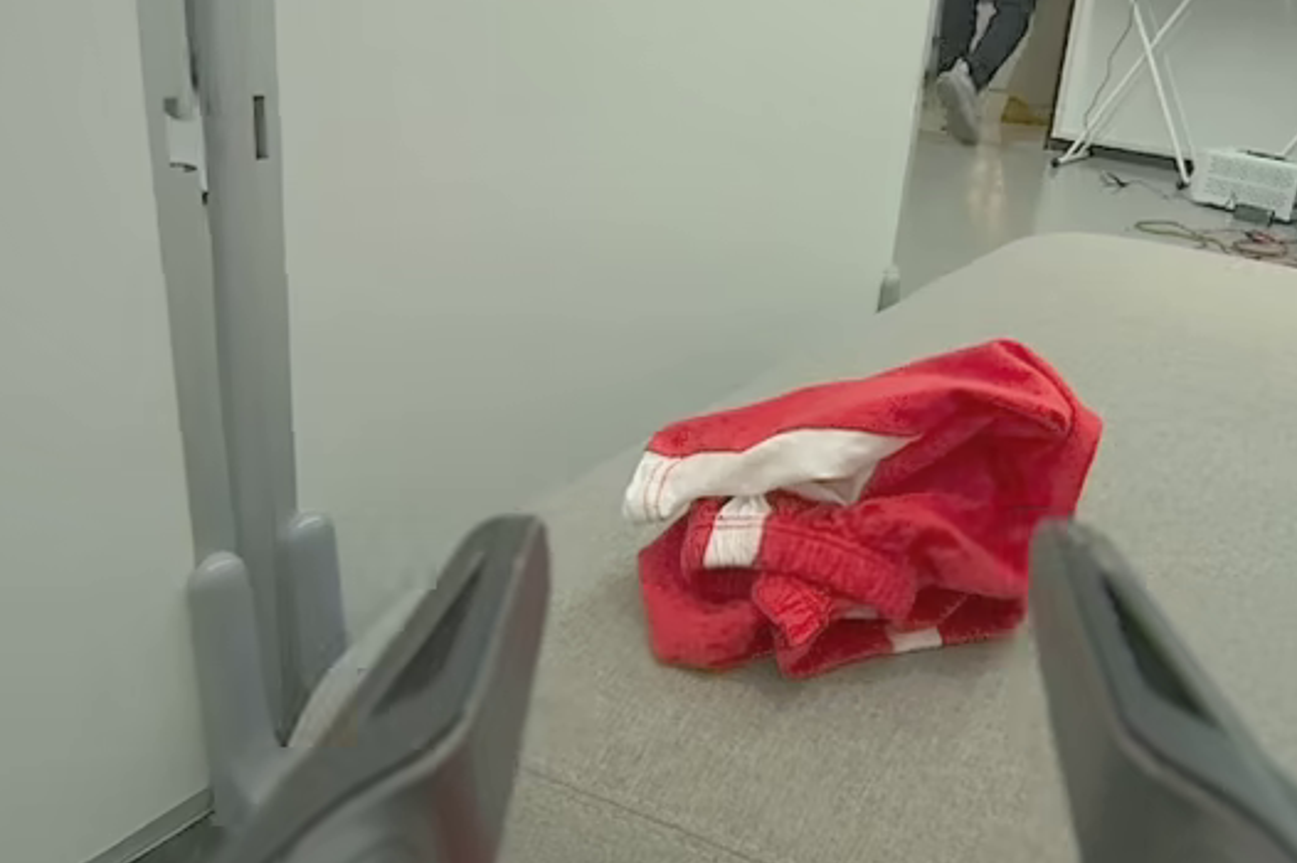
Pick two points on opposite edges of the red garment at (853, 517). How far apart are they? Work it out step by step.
Real size ≈ 17.0 cm
Opposite edges: (641, 560), (1089, 470)
Apparent size = sqrt((1089 - 641)^2 + (560 - 470)^2) = 457 px
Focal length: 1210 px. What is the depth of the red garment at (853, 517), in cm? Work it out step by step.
Distance from the camera = focal length * real size / apparent size = 1210 * 17.0 / 457 = 45.0 cm
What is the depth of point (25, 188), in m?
0.555
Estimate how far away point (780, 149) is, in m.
1.194
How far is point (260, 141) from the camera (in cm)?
66.6
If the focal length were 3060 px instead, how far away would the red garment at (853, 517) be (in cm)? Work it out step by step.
Distance from the camera = focal length * real size / apparent size = 3060 * 17.0 / 457 = 113.8 cm
